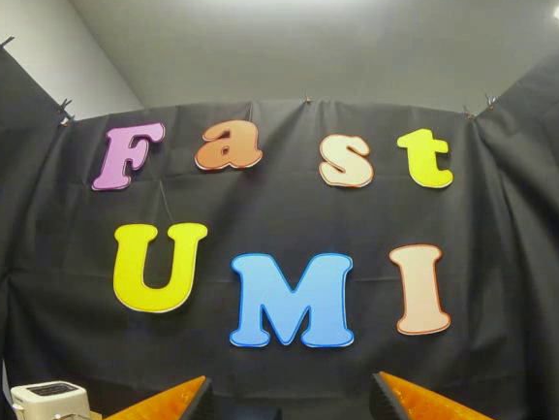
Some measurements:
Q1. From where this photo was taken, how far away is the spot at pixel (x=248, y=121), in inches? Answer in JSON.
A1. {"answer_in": 45.3}

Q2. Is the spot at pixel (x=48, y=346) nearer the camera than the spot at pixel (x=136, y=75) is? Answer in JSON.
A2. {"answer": true}

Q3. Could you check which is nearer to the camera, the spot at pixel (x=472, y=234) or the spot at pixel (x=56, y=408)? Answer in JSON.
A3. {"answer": "spot at pixel (x=56, y=408)"}

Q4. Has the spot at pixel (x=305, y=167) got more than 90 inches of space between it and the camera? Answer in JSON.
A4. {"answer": false}

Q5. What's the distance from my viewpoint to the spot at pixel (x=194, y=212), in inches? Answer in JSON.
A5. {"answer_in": 37.6}

